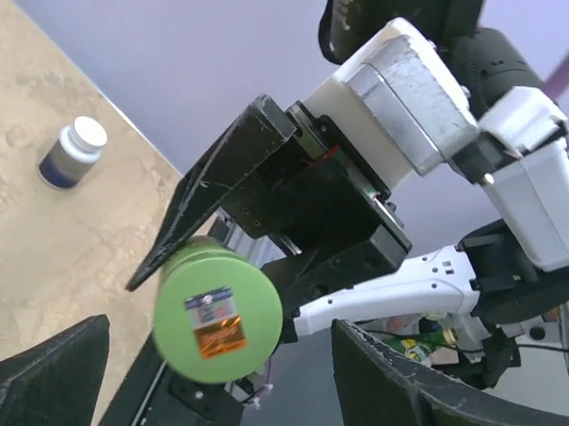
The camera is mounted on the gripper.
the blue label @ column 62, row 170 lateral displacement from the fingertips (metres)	left by 0.197
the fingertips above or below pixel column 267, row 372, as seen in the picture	above
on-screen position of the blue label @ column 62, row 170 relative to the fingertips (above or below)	above
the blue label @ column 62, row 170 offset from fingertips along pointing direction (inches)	12.5
